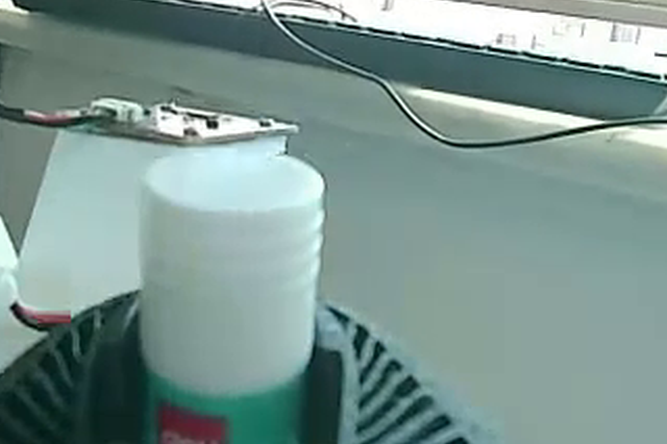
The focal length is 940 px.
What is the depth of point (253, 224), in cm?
10.4
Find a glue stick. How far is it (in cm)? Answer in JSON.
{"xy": [230, 224], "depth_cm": 10.4}
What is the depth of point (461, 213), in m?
0.505
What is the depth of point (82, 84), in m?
0.700
